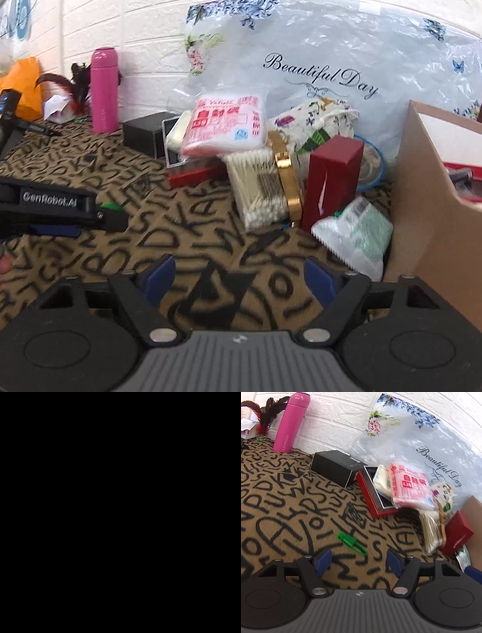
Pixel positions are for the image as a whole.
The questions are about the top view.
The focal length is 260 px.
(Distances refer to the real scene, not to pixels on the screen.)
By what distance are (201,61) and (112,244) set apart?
0.325m

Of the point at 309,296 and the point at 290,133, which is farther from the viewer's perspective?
the point at 290,133

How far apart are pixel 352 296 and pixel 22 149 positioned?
626 mm

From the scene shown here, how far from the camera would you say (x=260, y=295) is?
0.582 ft

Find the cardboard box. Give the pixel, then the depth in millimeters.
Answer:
(447, 249), 95 millimeters

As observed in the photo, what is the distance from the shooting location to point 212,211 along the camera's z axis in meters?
0.261

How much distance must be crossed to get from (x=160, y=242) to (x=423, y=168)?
22.1cm

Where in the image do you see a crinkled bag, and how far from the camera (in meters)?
(345,60), 0.298 meters

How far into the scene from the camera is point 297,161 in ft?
0.900

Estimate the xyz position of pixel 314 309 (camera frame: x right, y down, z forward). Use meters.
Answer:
(0.052, 0.080, 0.166)

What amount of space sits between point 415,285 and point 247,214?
17.4 centimetres

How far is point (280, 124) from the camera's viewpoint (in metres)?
0.288

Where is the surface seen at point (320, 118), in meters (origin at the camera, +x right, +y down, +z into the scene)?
(0.091, -0.089, 0.280)

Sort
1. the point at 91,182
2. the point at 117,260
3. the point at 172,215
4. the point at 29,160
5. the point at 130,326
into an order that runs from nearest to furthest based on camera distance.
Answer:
the point at 130,326
the point at 117,260
the point at 172,215
the point at 91,182
the point at 29,160

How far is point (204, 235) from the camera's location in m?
0.233

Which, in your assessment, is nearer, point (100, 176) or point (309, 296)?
point (309, 296)

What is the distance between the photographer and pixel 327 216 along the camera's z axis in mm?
218

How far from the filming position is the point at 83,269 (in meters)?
0.190

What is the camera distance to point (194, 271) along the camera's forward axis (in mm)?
197
